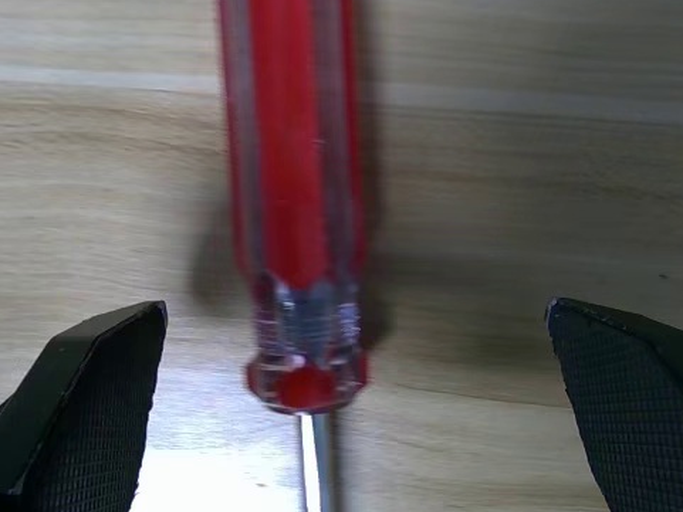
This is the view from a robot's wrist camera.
**the depth at the spot at <580, 143> (cm)?**
Looks like 11.7 cm.

**What's the as-the-crow-flies distance from the spot at <580, 143> to the spot at <27, 264> (cm)?**
Around 12.0 cm, point to point.

**Q: distance between the spot at <139, 396> and the spot at <456, 253> (cm)?**
Around 6.8 cm.

**I wonder if the spot at <484, 230> is further away from the camera than the spot at <139, 396>. (Y/N)**
Y

**Tell me the distance from the viewpoint to the spot at <27, 264>. [cm]**
11.9 cm from the camera.

**At what distance from the camera does the spot at <347, 90> appear (cm)?**
The depth is 10.4 cm.

**If I'm looking through this camera, how far away is the spot at <456, 253> (cm)?**
Around 11.8 cm.

